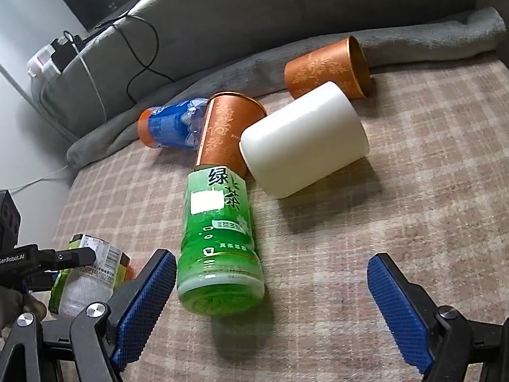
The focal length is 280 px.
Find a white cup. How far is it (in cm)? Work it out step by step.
Pixel: (316, 136)
Edge pixels: (249, 169), (356, 113)
Apparent size = √((356 - 249)² + (169 - 113)²) = 121 px
True size ≈ 9.5 cm
Depth = focal length · true size / apparent size = 280 · 9.5 / 121 = 22.0 cm
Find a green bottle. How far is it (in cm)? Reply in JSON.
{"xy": [219, 272], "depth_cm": 16.8}
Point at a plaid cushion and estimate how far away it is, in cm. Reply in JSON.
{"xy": [466, 188], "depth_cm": 18.5}
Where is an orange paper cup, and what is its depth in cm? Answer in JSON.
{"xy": [340, 63], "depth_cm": 25.0}
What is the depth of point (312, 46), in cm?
31.0
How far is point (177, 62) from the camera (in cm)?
38.4
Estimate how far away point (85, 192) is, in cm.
45.7
